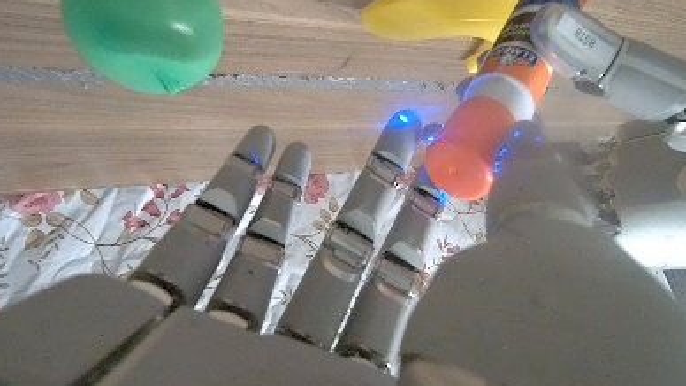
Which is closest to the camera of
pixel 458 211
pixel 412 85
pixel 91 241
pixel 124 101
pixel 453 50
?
pixel 124 101

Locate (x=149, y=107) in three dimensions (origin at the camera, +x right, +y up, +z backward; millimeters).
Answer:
(-175, 70, -367)

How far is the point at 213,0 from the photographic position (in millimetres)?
203

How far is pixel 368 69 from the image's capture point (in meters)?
0.39

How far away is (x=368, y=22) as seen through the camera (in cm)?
29.2

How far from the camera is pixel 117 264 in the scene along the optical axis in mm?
510

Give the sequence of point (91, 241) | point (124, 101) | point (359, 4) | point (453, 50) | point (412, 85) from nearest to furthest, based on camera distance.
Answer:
point (359, 4)
point (124, 101)
point (453, 50)
point (412, 85)
point (91, 241)

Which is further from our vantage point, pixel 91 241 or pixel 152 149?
pixel 91 241

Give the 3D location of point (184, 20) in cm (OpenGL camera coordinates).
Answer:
(-7.2, 7.1, -19.0)

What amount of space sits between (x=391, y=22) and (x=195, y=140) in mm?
263

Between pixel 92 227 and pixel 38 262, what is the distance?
70 millimetres

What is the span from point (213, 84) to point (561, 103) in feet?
1.62

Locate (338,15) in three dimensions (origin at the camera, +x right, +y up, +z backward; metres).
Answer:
(-0.004, 0.120, -0.311)

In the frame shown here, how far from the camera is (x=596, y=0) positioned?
0.37 m

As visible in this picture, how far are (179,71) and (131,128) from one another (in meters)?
0.23

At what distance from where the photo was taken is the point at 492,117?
150 mm

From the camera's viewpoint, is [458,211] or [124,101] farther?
[458,211]

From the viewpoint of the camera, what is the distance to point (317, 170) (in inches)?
25.40

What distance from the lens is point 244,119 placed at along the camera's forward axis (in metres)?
0.43

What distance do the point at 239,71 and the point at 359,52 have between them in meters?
0.10

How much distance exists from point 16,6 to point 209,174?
325 millimetres

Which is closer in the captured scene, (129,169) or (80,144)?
(80,144)

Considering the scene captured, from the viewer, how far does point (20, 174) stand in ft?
1.41
